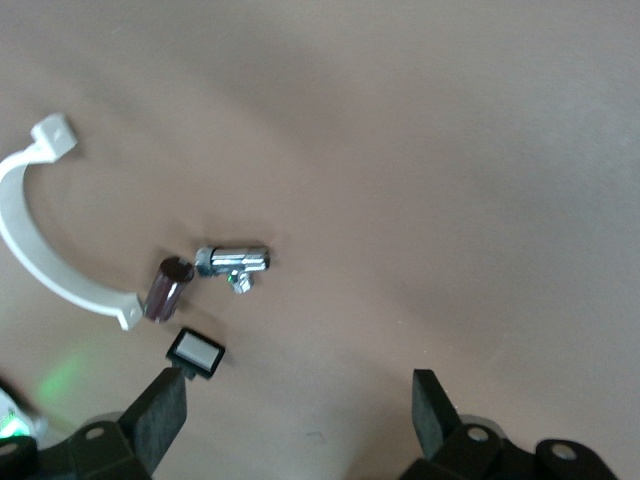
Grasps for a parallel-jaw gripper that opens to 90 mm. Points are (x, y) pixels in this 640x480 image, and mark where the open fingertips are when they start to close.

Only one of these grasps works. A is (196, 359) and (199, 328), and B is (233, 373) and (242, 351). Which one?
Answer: A

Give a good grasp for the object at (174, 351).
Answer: [[164, 337], [235, 355]]

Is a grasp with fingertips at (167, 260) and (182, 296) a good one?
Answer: No

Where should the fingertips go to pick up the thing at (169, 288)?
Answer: [[148, 271], [196, 296]]

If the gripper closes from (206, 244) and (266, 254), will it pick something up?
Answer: No

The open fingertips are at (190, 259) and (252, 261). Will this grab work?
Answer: No

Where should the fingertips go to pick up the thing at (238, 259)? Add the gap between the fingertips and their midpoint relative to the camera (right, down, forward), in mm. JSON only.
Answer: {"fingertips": [[218, 231], [249, 296]], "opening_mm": 68, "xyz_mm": [-74, 18, 326]}

